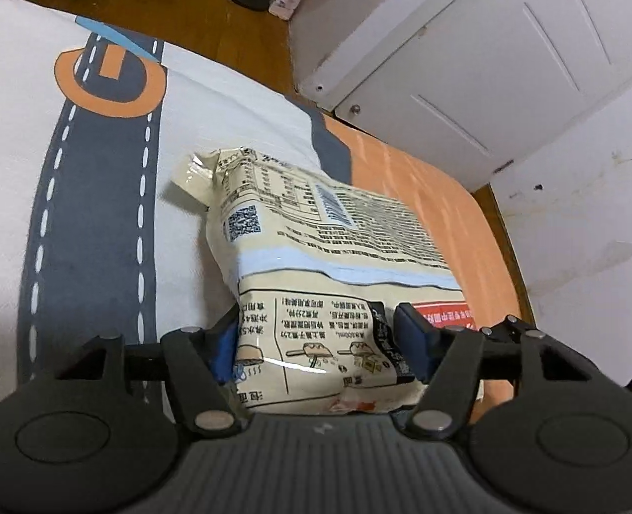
Query: Report the depth value at the white cupboard door at [490, 67].
A) 0.997 metres B) 0.606 metres
Result: A
Query: I'm trying to figure out how much farther back point [582, 146] is than point [422, 510]. Any idea?
A) 1.160 metres B) 1.669 metres
Result: A
Query: What's the z-distance of the cream noodle multipack bag at [341, 237] from the camera?
A) 0.075 metres B) 0.162 metres C) 0.349 metres
Result: B
Query: Estimate depth: point [306, 42].
A) 0.654 metres B) 1.113 metres
Result: B
Query: Depth to point [386, 147], please.
A) 0.169 metres B) 0.345 metres C) 0.083 metres
Result: B
Query: Distance from camera to point [534, 122]: does it exceed 2 metres?
A) Yes B) No
Result: B
Query: Which of the two, point [560, 138] or point [70, 70], is further from the camera?
A) point [70, 70] B) point [560, 138]
Result: B
Query: I need the actual distance from the white cupboard door at [490, 67] to the cream noodle multipack bag at [341, 237], not the on-screen one.
A) 0.544 metres B) 1.167 metres C) 0.254 metres D) 2.502 metres
Result: B
